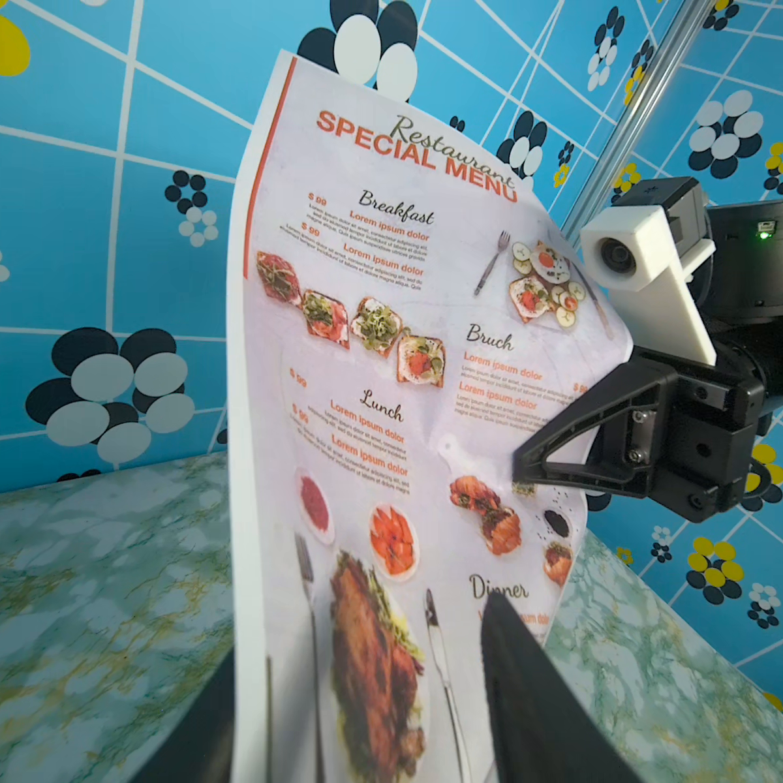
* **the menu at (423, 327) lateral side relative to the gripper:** right
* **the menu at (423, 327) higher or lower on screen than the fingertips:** higher
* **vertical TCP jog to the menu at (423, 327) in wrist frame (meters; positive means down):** -0.009
